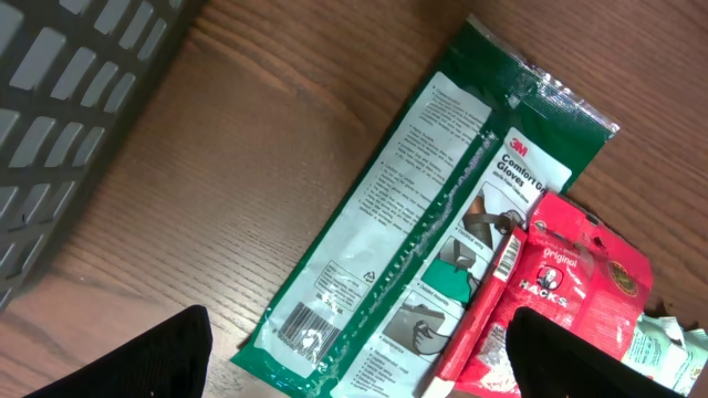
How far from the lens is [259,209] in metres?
0.269

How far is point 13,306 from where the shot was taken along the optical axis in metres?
0.259

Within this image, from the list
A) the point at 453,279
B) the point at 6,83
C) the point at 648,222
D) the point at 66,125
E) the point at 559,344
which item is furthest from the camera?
the point at 648,222

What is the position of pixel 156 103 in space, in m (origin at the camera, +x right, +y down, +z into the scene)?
(-0.146, -0.070, 0.261)

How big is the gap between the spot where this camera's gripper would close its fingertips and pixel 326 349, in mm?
182

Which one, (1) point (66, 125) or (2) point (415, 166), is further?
(2) point (415, 166)

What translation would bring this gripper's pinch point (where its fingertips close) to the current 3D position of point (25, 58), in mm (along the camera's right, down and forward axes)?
(-122, -86, 37)

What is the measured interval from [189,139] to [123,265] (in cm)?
10.6

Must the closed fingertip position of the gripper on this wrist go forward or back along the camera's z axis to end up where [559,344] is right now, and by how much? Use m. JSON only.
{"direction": "back", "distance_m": 0.023}

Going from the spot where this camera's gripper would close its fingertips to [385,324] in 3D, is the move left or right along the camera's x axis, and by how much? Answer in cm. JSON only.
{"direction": "right", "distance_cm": 2.2}

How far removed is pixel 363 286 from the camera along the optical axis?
25.8 cm

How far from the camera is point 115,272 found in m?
0.263

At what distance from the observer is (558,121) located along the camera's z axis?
26.5 centimetres

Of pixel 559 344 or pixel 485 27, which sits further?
pixel 485 27

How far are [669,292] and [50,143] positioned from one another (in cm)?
44.1

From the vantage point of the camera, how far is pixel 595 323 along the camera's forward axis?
249 millimetres

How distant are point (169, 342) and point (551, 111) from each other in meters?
0.281

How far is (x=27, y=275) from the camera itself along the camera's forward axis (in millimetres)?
242

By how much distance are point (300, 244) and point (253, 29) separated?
0.164 m

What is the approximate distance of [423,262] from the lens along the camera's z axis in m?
0.258

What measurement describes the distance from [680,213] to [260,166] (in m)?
0.343

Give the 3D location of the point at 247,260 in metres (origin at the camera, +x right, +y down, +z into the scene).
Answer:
(-0.082, 0.046, 0.270)

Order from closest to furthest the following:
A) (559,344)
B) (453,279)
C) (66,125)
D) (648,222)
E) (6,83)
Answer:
1. (559,344)
2. (6,83)
3. (66,125)
4. (453,279)
5. (648,222)

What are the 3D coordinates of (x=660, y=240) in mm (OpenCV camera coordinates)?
(252, 34, 294)

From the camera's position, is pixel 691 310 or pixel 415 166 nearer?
pixel 415 166

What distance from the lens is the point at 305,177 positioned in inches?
10.65

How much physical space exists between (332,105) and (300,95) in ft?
0.082
